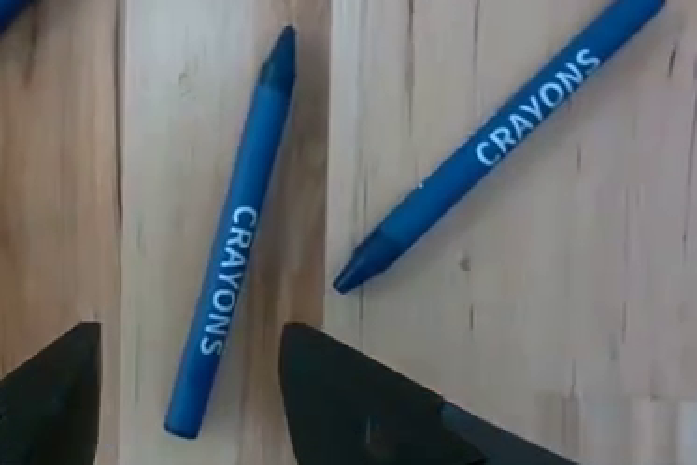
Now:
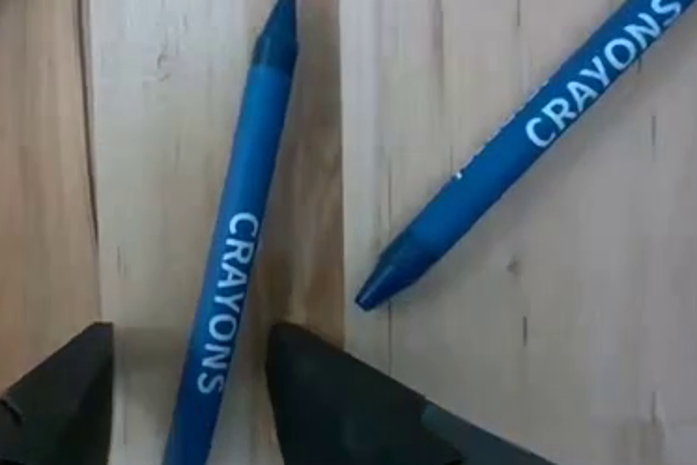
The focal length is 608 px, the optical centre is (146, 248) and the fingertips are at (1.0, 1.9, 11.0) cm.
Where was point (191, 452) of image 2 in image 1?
[191, 404]
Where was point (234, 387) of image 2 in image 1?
[231, 350]
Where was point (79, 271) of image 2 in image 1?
[104, 250]
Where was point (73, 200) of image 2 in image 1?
[103, 190]
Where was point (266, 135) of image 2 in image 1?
[266, 144]
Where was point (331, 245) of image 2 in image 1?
[316, 239]
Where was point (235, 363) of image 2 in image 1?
[232, 331]
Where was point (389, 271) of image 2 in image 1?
[361, 262]
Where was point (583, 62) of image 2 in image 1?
[523, 99]
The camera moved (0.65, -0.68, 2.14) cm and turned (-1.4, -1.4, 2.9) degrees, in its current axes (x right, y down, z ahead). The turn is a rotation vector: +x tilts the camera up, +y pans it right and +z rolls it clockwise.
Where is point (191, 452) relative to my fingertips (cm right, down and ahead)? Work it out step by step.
Same point in image 1: (191, 404)
Lens distortion: small
Corrected for the turn = (191, 404) rotated by (1.4, 1.4, -2.9) degrees = (213, 386)
Disparity in y = 386 - 452 = -66 px
Pixels from centre = 386 - 248 = 138 px
Depth = (focal length × move down - pixels from centre × move ahead) / disparity = (608 × (-0.68) - 138 × 2.14) / (-66) = (-413.44 - 295.32) / (-66) = -708.76 / (-66) = 10.7 cm
Right of the camera = (x - centre x) × depth / focal length = (191 - 146) × 10.7 / 608 = 0.8 cm
Down from the camera = (y - centre y) × depth / focal length = (452 - 248) × 10.7 / 608 = 3.6 cm
From the fingertips = (right, down, depth) - fingertips = (0.8, 3.6, 10.7) - (1.0, 1.9, 11.0) = (-0.2, 1.7, -0.3) cm
Between the fingers? maybe
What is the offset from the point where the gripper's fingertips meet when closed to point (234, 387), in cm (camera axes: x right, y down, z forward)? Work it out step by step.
Same point in image 1: (231, 350)
Lens distortion: small
Corrected for the turn = (231, 350) rotated by (1.4, 1.4, -2.9) degrees = (251, 330)
Disparity in y = 330 - 387 = -57 px
Pixels from centre = 330 - 248 = 82 px
Depth = (focal length × move down - pixels from centre × move ahead) / disparity = (608 × (-0.68) - 82 × 2.14) / (-57) = (-413.44 - 175.48) / (-57) = -588.92 / (-57) = 10.3 cm
Right of the camera = (x - centre x) × depth / focal length = (234 - 146) × 10.3 / 608 = 1.5 cm
Down from the camera = (y - centre y) × depth / focal length = (387 - 248) × 10.3 / 608 = 2.4 cm
From the fingertips = (right, down, depth) - fingertips = (1.5, 2.4, 10.3) - (1.0, 1.9, 11.0) = (0.5, 0.5, -0.7) cm
Between the fingers? yes
